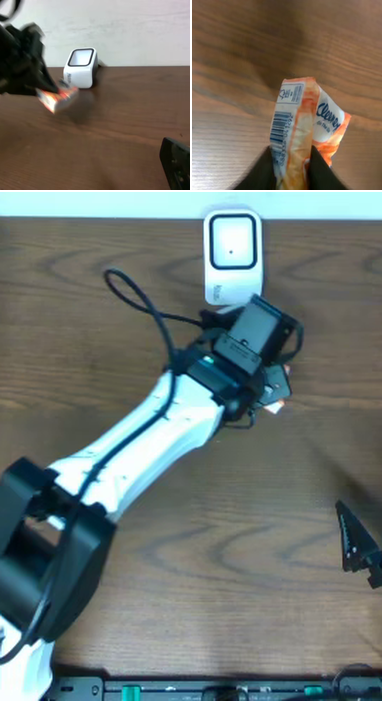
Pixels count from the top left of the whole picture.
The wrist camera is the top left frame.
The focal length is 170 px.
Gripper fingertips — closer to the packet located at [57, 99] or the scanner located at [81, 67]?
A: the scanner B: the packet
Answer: B
